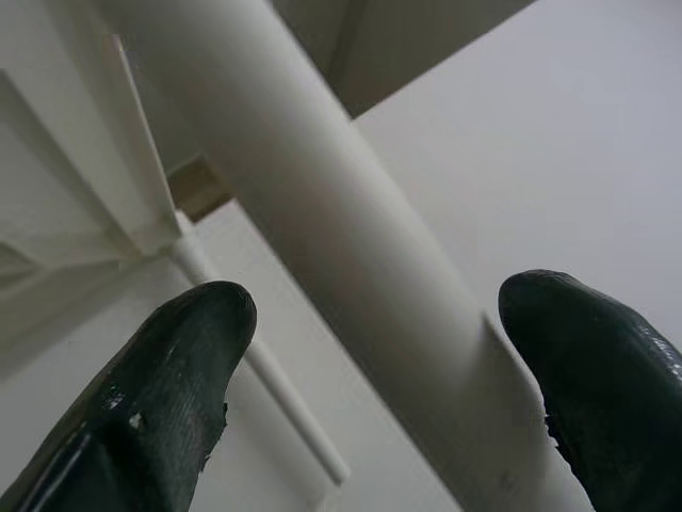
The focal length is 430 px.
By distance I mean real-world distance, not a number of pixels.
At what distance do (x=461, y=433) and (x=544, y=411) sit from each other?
18mm

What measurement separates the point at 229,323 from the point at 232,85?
1.71 inches

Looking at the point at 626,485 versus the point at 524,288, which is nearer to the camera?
the point at 626,485

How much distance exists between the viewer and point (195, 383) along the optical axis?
7.1cm

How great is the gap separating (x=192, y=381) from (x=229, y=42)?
2.30 inches

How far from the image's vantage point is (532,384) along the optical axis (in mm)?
86

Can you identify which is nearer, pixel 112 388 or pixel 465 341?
pixel 112 388

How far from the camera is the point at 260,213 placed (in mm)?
81

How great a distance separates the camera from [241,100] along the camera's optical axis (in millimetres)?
77

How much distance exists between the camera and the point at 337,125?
0.082 m

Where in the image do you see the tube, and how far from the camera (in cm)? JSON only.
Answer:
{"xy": [321, 245], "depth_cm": 7.9}

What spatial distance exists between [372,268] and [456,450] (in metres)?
0.036

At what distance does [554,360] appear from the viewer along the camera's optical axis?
0.254ft

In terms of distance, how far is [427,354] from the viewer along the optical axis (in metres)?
0.078

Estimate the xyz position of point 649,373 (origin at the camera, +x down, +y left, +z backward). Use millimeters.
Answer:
(17, -44, -61)

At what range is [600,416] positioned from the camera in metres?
0.068

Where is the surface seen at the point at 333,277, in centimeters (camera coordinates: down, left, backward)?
(0.5, 0.1, -8.0)

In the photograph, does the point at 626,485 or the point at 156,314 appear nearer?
the point at 626,485
